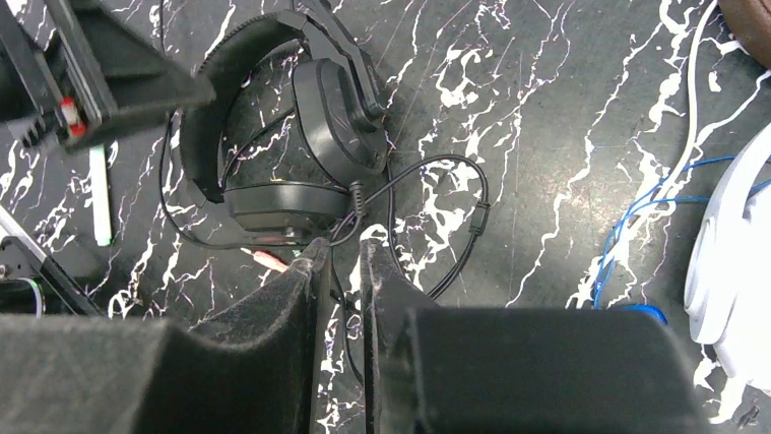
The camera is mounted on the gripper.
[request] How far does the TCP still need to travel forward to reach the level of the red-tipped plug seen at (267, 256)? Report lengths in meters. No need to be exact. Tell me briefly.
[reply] That'd be 0.10 m.
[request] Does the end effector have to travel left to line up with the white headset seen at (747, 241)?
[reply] no
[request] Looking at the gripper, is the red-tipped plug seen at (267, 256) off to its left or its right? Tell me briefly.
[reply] Confirmed: left.
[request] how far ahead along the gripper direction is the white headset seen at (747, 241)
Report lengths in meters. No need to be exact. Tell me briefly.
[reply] The white headset seen at (747, 241) is 0.01 m ahead.
